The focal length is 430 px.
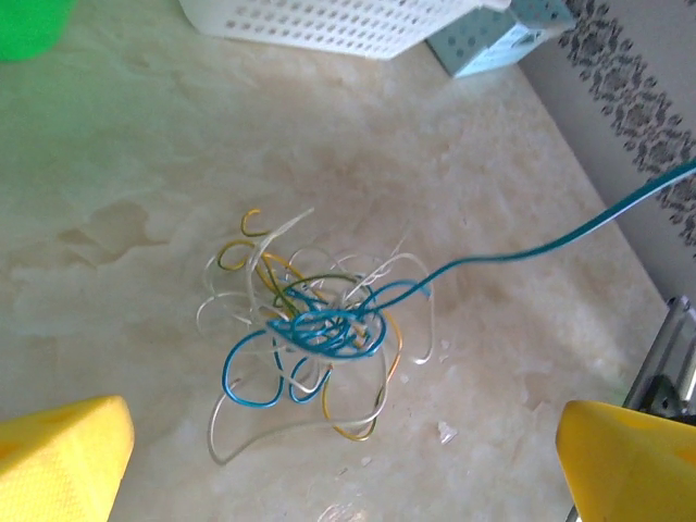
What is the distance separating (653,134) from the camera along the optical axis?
574 mm

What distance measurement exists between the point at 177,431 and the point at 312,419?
6.6cm

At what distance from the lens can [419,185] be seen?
34.5 centimetres

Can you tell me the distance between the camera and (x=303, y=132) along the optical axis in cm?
29.3

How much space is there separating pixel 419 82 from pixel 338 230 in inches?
8.65

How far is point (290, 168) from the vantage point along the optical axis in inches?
10.75

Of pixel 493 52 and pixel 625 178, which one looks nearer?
pixel 493 52

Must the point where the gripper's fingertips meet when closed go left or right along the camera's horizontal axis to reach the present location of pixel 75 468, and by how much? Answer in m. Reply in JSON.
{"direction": "left", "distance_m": 0.049}

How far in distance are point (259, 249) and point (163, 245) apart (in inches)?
1.98

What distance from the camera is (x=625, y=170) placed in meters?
0.61

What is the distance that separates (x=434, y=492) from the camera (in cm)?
23.7

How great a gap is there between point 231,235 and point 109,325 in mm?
76

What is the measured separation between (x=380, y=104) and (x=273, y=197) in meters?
0.16

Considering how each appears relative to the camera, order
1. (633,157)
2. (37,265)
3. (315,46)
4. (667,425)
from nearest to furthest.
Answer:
1. (667,425)
2. (37,265)
3. (315,46)
4. (633,157)

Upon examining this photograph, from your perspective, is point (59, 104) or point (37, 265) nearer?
point (37, 265)

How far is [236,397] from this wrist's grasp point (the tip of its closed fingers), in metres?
0.12

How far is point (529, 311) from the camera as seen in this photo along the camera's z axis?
0.36 metres

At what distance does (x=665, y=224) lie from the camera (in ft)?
1.94

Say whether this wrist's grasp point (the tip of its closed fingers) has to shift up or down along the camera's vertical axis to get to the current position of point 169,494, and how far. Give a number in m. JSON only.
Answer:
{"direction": "down", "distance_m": 0.056}

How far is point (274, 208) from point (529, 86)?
0.50 meters

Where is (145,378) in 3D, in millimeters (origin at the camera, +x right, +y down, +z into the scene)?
(-82, 48, 179)

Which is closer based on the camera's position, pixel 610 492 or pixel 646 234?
pixel 610 492

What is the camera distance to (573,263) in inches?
17.58

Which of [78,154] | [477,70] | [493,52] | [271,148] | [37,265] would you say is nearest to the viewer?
[37,265]

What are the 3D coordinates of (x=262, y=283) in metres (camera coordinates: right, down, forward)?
(-0.042, 0.010, 0.229)

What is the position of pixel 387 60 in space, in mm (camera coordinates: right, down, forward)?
(43, -189, 394)

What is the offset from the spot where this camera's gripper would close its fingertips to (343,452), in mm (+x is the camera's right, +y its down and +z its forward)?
(0, 61, 122)
